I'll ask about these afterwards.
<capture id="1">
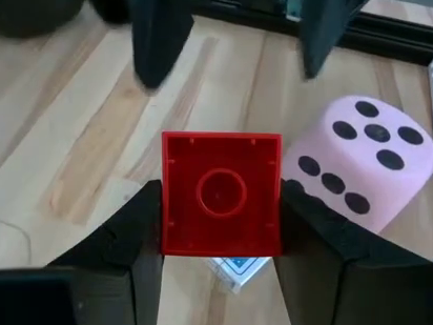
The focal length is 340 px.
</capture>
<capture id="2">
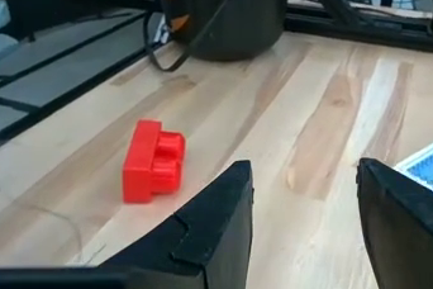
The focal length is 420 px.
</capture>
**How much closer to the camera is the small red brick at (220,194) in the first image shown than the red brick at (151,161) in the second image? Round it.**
19cm.

